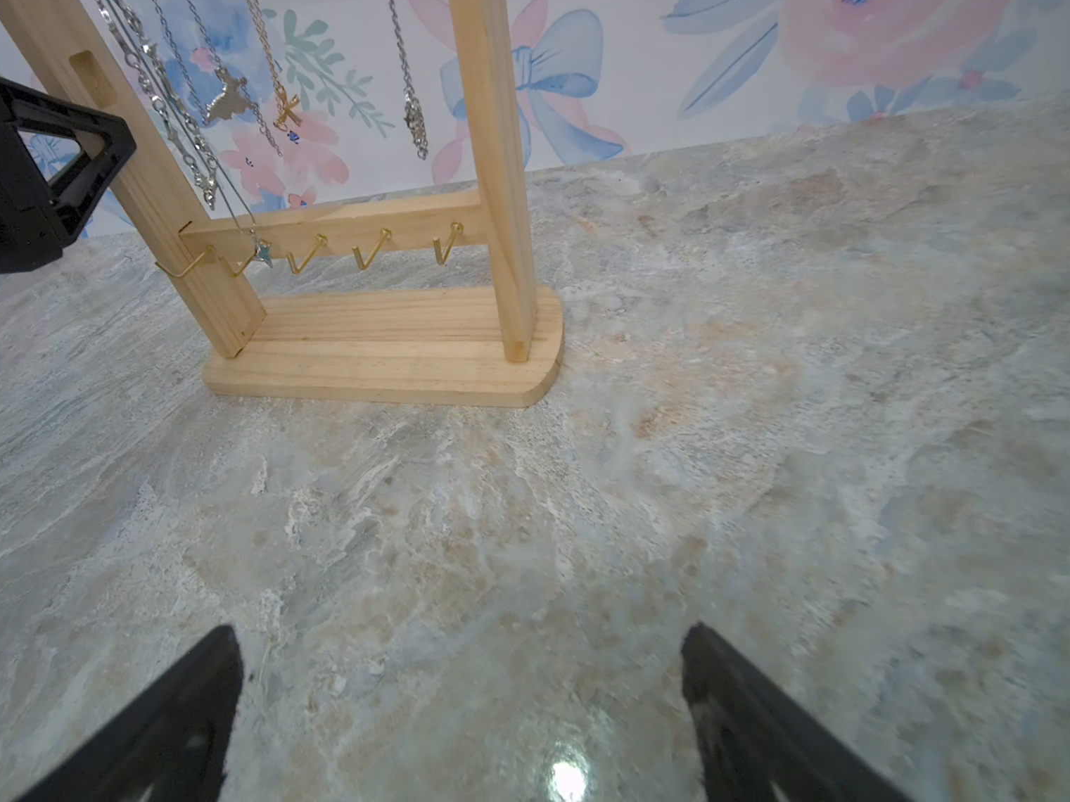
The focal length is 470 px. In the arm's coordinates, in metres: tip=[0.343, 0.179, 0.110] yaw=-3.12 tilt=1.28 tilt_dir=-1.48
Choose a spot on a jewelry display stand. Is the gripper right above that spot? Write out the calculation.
Jewelry display stand: pixel (467, 346)
Spot straight below the gripper: (537, 761)
Error right in the picture ≈ -0.023 m
Error up in the picture ≈ 0.195 m
Picture right, in the arm's axes = (cos(yaw), sin(yaw)) = (cos(-3.12), sin(-3.12)) = (-1.000, -0.022)
Picture up, in the arm's axes = (-sin(yaw), cos(yaw)) = (0.022, -1.000)
Move = error right × picture right + error up × picture up = -0.023 × (-1.000, -0.022) + 0.195 × (0.022, -1.000) = (0.027, -0.194) m
New position = tip + move = (0.343, 0.179) + (0.027, -0.194) = (0.370, -0.015) m
Distance to move = √(0.027² + (-0.194)²) = 0.196 m
Lined up (within 0.02 m)? 0.196 ≥ 0.02, so no
